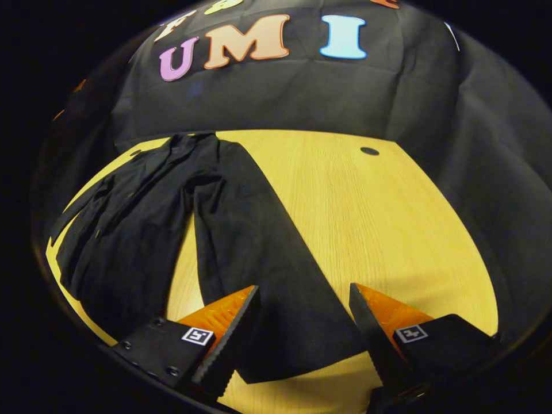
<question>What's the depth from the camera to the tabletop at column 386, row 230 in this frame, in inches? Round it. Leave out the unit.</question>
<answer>10</answer>
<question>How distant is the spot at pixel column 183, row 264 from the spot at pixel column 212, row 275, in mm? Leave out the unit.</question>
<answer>52</answer>
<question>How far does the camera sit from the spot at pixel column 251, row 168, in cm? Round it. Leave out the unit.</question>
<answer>38</answer>
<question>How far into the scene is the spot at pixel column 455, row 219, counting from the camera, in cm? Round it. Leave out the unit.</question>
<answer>24</answer>
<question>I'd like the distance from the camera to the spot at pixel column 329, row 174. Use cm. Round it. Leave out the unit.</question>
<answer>38</answer>
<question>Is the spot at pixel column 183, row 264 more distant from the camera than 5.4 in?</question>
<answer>yes</answer>
